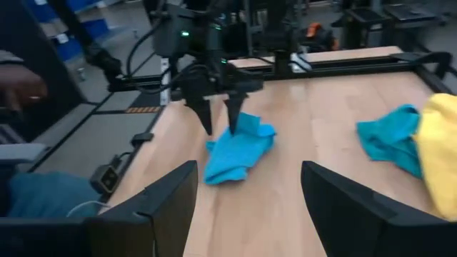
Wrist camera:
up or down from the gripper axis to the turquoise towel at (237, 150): Down.
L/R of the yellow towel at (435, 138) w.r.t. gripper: Right.
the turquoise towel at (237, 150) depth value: 48 cm.
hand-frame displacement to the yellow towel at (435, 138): Right 34 cm, then down 9 cm, then forward 26 cm.
